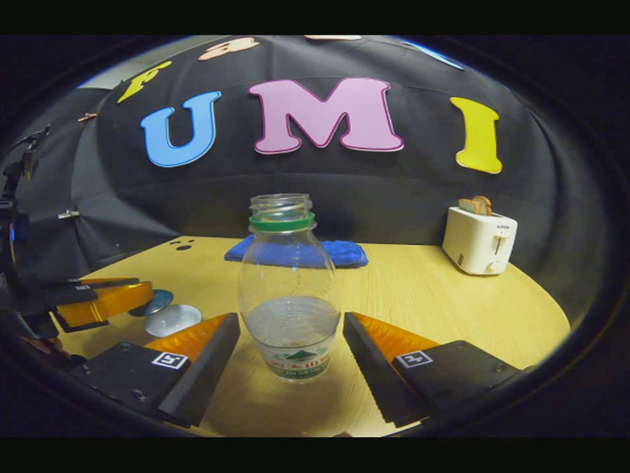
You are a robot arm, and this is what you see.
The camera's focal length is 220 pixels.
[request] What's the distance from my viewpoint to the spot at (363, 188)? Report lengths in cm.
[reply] 56.0
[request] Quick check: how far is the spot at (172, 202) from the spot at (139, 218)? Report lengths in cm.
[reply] 17.3
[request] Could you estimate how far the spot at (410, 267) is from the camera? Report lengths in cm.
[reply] 47.1
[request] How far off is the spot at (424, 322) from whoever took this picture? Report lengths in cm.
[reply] 27.2
